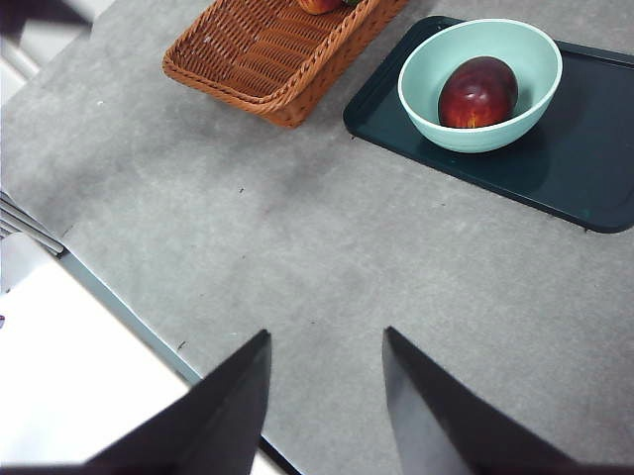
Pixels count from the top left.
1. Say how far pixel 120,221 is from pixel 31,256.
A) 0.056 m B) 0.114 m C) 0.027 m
B
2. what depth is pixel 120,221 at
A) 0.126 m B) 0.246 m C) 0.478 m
C
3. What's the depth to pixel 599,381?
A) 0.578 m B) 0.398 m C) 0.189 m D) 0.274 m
D
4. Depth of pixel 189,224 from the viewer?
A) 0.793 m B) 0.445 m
B
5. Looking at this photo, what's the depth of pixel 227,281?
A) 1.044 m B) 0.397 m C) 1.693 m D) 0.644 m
B
